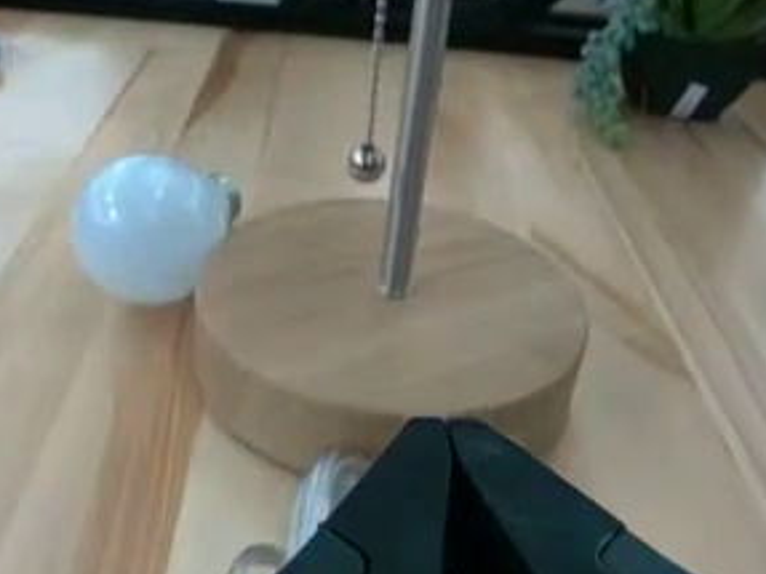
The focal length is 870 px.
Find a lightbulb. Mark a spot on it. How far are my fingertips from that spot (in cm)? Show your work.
Where the fingertips would meet: pixel (448, 454), depth ≈ 11.0 cm
Lightbulb: pixel (156, 212), depth ≈ 31.8 cm
Forward = object depth − fingertip depth = 31.8 − 11.0 = 20.8 cm
Right of the fingertips ≈ -8.8 cm
Down from the fingertips ≈ -5.2 cm
Distance = √(forward² + right² + down²) = √(20.8² + (-8.8)² + (-5.2)²) = 23.2 cm
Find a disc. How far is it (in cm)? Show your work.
Location: (326, 361)
Opposite edges: (194, 344), (586, 318)
Apparent size = √((586 − 194)² + (344 − 318)²) = 393 px
Actual size ≈ 13.5 cm
Distance from the camera = focal length × actual size ÷ apparent size = 870 × 13.5 ÷ 393 = 29.9 cm
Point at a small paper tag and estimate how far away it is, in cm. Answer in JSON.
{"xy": [695, 92], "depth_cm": 57.1}
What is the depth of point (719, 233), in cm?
45.0
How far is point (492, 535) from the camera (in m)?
0.079
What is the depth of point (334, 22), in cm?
67.2
